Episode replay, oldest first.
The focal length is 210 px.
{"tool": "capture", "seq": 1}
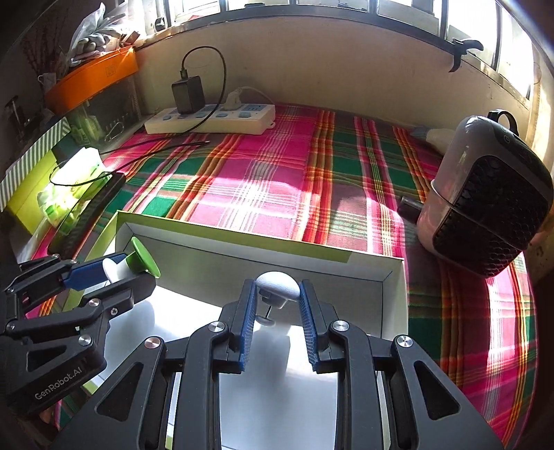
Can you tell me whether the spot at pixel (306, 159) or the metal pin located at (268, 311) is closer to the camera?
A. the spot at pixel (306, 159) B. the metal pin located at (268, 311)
B
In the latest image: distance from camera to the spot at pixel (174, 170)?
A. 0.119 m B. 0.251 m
B
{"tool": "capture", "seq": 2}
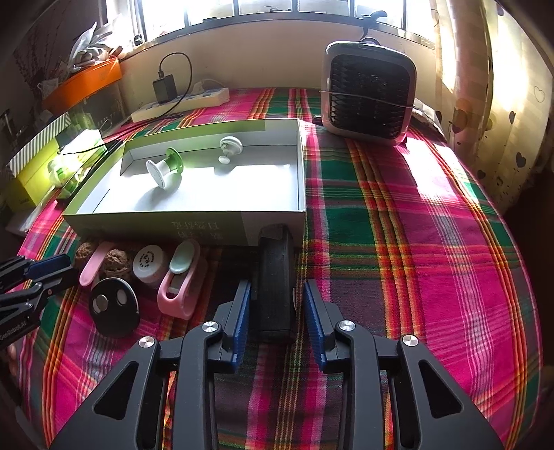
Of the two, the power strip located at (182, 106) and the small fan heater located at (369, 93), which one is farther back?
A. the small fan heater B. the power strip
B
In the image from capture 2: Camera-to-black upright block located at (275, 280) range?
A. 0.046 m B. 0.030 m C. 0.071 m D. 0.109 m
D
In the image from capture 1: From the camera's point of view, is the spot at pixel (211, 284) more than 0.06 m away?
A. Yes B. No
A
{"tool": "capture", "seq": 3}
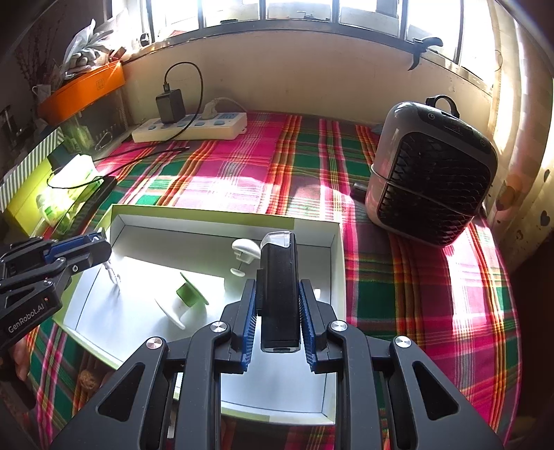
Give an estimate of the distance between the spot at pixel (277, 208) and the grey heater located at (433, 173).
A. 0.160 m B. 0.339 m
A
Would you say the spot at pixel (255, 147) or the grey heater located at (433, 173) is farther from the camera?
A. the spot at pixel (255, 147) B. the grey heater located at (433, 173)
A
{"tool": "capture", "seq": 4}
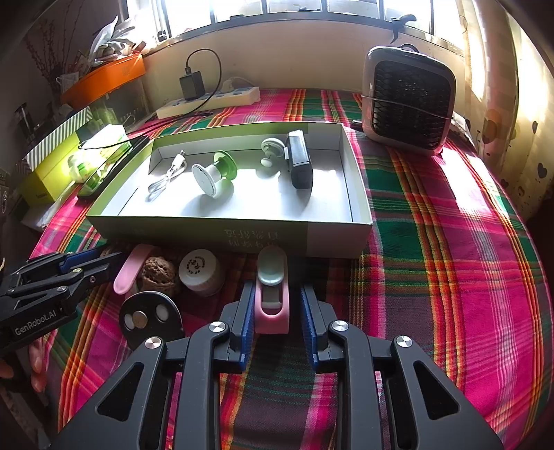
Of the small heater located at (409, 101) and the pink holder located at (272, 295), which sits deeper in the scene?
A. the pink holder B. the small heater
B
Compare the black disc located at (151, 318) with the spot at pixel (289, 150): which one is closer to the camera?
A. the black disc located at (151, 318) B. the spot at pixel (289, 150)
A
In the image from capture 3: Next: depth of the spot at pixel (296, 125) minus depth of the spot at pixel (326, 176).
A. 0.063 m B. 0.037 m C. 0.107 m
C
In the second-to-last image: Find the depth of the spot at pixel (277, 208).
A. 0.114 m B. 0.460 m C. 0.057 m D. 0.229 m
D
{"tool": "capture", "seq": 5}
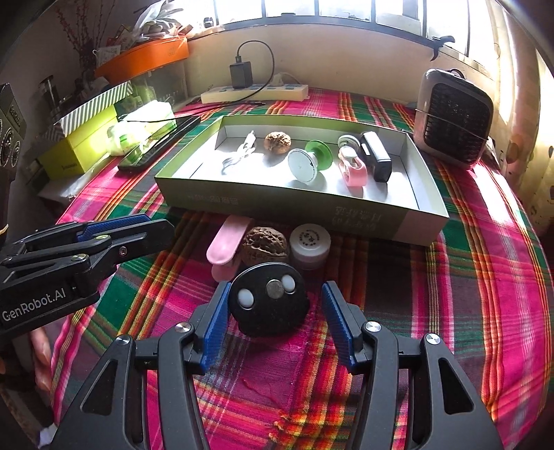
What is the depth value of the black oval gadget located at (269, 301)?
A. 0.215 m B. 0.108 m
B
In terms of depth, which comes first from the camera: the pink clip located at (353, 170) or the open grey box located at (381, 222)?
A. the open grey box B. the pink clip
A
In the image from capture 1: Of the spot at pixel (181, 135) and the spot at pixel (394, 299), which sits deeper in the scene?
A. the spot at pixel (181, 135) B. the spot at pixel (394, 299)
A
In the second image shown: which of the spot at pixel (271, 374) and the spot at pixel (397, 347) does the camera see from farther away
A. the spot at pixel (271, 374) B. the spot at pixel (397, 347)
A
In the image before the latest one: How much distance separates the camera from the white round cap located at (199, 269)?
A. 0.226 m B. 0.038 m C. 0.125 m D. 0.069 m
C
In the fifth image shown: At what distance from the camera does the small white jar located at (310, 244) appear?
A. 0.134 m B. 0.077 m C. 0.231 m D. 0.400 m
A
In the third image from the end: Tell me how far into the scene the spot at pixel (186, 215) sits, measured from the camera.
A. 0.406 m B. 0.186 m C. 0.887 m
B
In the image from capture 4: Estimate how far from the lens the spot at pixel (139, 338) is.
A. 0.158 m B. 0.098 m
B
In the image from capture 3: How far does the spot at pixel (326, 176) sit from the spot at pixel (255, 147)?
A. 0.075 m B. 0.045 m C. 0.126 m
C
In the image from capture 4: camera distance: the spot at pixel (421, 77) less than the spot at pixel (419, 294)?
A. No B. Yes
A
